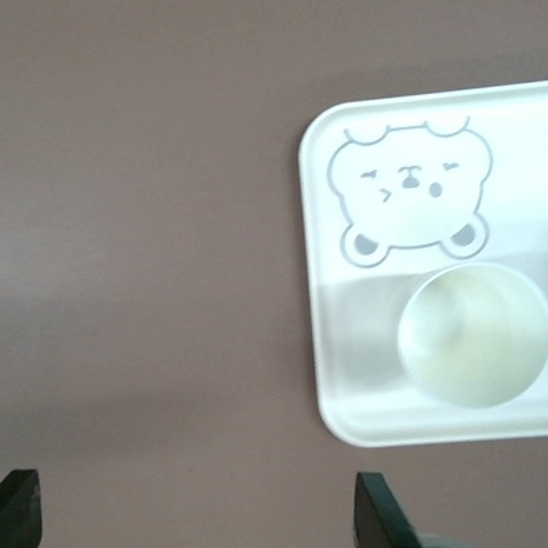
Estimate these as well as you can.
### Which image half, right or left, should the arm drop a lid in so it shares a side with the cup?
Right.

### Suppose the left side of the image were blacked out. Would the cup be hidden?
No.

